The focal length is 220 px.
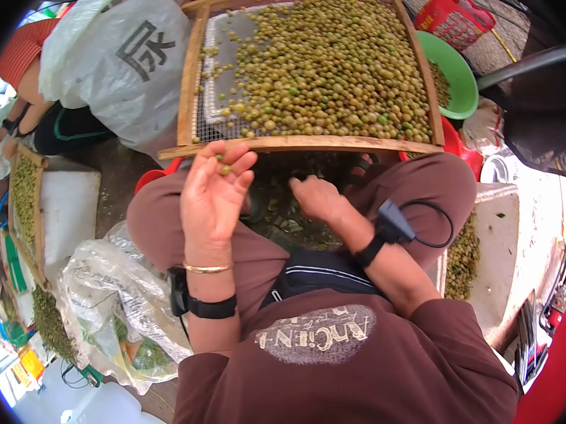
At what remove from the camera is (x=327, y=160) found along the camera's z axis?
25.76 inches

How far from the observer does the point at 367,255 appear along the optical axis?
0.293 m

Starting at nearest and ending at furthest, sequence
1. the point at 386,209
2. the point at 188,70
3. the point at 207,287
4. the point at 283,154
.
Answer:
the point at 207,287, the point at 386,209, the point at 188,70, the point at 283,154

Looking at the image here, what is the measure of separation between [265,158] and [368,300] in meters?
0.542

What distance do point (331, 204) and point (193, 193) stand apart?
0.655ft

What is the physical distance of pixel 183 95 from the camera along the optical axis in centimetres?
36.9

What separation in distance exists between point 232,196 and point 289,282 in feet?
0.512

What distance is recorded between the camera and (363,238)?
0.299m

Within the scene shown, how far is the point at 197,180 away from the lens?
0.715 ft

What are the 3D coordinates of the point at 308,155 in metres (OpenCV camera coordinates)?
(0.078, -0.174, 0.655)

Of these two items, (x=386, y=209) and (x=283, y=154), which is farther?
(x=283, y=154)

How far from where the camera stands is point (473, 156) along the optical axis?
1.926 feet

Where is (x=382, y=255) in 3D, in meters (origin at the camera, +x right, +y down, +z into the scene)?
(0.141, 0.061, 0.281)

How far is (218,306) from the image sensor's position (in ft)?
0.826

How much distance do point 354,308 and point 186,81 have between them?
504 mm

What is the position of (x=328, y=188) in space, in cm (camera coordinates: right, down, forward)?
(7.6, -3.9, 35.6)

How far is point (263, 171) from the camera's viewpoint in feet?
2.212

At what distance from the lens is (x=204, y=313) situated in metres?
0.247

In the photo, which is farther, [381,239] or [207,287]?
[381,239]

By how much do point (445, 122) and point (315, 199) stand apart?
0.605m

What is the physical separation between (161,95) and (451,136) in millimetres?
863

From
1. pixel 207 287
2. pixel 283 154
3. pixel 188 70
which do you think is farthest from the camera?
pixel 283 154

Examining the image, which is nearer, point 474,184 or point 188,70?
point 474,184
